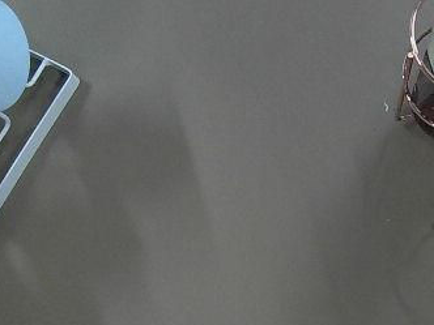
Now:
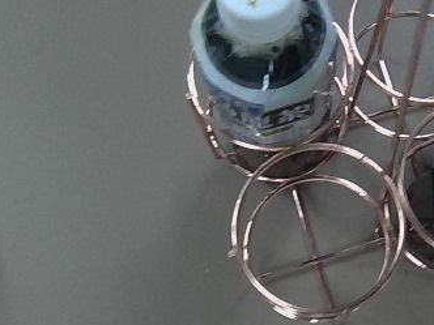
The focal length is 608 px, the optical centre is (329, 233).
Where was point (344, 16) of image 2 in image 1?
out of view
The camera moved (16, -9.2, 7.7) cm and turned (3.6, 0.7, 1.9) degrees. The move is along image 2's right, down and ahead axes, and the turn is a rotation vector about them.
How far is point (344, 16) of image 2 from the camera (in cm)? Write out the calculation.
Same point in image 1: out of view, so can't triangulate
Depth ≈ 44.5 cm
